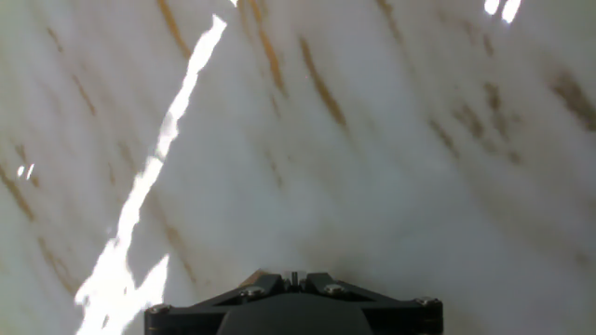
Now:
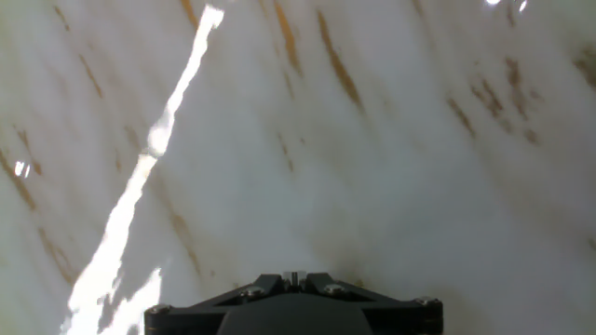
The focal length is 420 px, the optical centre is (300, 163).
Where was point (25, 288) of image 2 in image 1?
[27, 295]
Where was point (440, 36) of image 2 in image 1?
[422, 61]
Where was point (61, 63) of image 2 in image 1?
[56, 80]
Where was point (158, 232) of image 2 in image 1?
[153, 244]
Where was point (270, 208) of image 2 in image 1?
[259, 223]
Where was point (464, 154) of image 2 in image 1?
[444, 175]
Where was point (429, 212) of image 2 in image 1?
[411, 230]
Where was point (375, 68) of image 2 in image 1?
[360, 90]
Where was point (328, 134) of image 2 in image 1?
[314, 153]
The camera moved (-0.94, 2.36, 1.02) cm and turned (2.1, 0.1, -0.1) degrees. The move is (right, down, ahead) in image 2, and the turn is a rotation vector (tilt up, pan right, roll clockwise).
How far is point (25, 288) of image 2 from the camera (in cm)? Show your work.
Match in image 1: (27, 295)
Lens distortion: small
Corrected for the turn = (27, 295) rotated by (-2.1, -0.1, 0.1) degrees = (22, 312)
Disparity in y = 312 - 288 = 24 px
Pixels from centre = 312 - 163 = 149 px
Depth = (focal length * move down - pixels from centre * move ahead) / disparity = (420 * 2.36 - 149 * 1.02) / 24 = (991.2 - 151.98) / 24 = 839.22 / 24 = 35.0 cm
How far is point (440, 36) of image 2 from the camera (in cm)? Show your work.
Match in image 1: (422, 61)
Lens distortion: small
Corrected for the turn = (422, 61) rotated by (-2.1, -0.1, 0.1) degrees = (420, 77)
Disparity in y = 77 - 36 = 41 px
Pixels from centre = 77 - 163 = -86 px
Depth = (focal length * move down - pixels from centre * move ahead) / disparity = (420 * 2.36 - (-86) * 1.02) / 41 = (991.2 - (-87.72)) / 41 = 1078.92 / 41 = 26.3 cm
